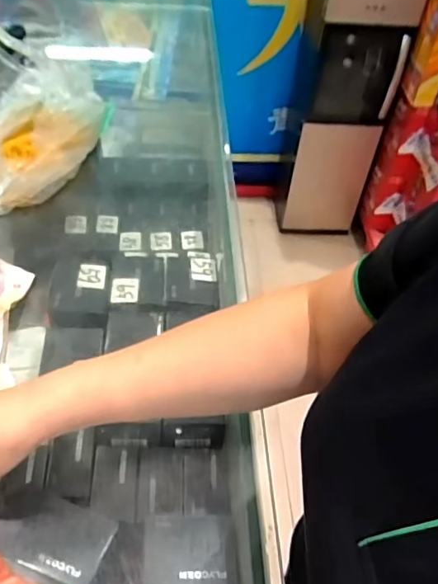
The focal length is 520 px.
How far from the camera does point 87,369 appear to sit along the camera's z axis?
35.0 centimetres

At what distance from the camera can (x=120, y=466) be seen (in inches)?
19.07

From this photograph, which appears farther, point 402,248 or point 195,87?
point 195,87

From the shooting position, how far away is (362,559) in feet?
0.717

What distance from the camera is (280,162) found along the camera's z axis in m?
2.323

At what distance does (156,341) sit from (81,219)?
44.7 centimetres

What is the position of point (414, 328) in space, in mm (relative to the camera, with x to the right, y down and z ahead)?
(93, 20, 249)

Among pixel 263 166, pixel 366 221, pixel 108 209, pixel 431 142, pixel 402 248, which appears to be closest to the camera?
pixel 402 248

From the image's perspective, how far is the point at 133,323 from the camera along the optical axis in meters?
0.566

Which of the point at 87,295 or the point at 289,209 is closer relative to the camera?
the point at 87,295

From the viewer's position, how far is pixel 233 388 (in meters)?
0.360

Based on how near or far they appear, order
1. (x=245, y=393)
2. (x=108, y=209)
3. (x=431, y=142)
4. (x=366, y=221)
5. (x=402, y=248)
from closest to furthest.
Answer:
(x=402, y=248) → (x=245, y=393) → (x=108, y=209) → (x=431, y=142) → (x=366, y=221)

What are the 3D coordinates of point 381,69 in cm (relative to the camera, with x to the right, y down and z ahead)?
(51.5, -68.8, 179.0)

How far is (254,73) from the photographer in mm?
2078

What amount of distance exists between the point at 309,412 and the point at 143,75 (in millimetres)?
1059

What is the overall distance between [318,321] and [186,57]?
1067 millimetres

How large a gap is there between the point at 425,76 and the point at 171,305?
56.35 inches

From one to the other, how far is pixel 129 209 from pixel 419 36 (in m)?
1.291

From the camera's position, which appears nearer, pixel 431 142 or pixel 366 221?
pixel 431 142

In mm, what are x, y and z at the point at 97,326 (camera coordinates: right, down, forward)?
(-133, 41, 559)

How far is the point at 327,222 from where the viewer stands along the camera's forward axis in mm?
2149

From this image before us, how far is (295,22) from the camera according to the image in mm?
1929
